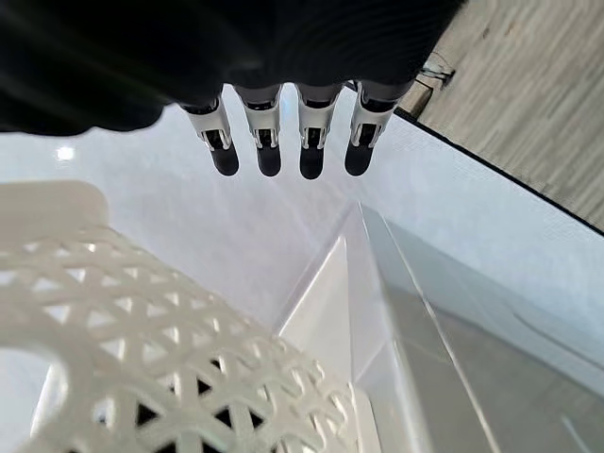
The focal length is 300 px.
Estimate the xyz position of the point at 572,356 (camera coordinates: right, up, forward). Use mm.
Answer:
(171, -70, 179)

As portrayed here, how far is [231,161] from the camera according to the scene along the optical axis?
22.1cm

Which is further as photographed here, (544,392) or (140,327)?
(544,392)

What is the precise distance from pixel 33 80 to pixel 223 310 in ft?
0.24

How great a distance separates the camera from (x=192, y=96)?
0.206ft

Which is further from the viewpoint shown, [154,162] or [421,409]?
[154,162]

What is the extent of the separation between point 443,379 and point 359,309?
0.04m

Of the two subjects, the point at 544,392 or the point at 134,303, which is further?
the point at 544,392

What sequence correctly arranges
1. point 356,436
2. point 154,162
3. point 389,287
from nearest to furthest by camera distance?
point 356,436 → point 389,287 → point 154,162

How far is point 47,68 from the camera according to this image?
0.06 meters

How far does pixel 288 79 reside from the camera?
69 mm

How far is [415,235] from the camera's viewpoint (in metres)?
0.42

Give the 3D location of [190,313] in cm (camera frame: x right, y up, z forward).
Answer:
(-2.6, -2.0, 8.0)

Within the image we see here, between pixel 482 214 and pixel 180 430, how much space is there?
0.43 metres

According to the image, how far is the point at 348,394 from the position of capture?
0.10 meters

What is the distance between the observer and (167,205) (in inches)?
20.77

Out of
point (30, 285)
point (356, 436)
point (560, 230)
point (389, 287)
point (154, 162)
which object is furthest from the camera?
point (154, 162)

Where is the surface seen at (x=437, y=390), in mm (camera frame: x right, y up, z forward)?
(40, -40, 80)

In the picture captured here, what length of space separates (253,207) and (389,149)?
0.736ft

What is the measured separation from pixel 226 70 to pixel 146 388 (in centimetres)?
6.8

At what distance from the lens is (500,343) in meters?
0.13

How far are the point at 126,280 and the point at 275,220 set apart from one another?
428mm

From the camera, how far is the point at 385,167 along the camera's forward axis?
42.9 centimetres
